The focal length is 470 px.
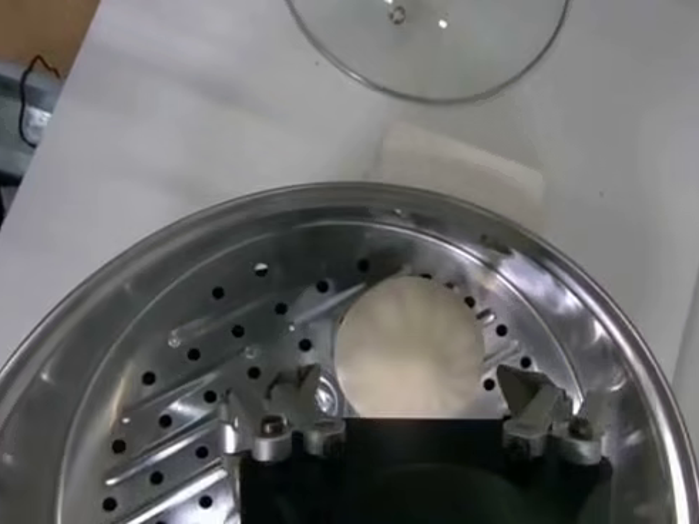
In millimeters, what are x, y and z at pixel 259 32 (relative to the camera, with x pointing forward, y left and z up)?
(423, 79, 205)

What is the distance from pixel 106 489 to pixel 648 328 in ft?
1.453

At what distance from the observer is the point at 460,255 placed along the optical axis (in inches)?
9.82

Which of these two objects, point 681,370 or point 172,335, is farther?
point 681,370

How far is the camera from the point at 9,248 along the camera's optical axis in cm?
39.3

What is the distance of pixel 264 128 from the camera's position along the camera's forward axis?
1.361 ft

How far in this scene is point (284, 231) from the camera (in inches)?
9.80

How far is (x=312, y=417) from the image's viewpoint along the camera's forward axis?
0.154 metres

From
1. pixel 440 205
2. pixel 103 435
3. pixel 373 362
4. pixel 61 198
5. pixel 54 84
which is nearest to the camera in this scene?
pixel 440 205

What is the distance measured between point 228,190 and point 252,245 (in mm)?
174

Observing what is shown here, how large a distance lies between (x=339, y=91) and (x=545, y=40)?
0.689 feet

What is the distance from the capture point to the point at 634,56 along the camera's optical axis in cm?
44.4

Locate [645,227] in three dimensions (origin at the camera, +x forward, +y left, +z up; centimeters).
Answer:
(42.8, -28.8, 3.4)

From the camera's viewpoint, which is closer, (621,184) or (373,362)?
(373,362)

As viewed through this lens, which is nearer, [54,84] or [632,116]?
[632,116]

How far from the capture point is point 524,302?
24.0cm

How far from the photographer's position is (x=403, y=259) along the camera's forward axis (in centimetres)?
25.3

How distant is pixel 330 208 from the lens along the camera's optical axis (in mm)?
190

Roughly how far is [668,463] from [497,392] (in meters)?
0.089

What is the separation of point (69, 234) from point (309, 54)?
25.4 cm

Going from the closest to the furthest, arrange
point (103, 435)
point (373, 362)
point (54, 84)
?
point (373, 362) → point (103, 435) → point (54, 84)

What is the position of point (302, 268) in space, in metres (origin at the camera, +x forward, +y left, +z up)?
(0.251, 0.024, -0.003)

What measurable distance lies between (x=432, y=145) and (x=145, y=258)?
0.128m
